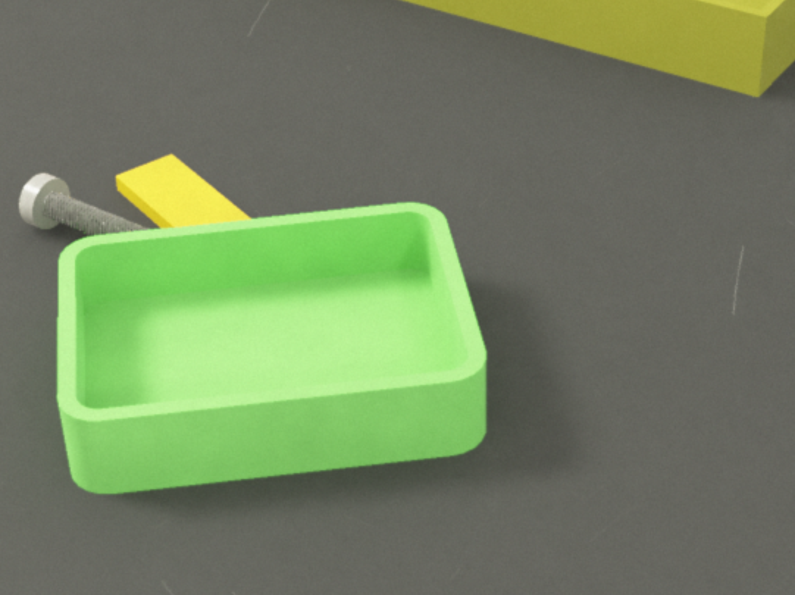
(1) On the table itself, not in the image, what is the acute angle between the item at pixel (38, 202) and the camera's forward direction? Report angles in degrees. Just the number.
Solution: 54
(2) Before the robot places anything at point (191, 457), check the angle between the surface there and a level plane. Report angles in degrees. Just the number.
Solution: 90
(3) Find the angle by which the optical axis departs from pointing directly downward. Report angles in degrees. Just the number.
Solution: 54
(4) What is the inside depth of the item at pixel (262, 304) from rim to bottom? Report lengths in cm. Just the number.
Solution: 2.3
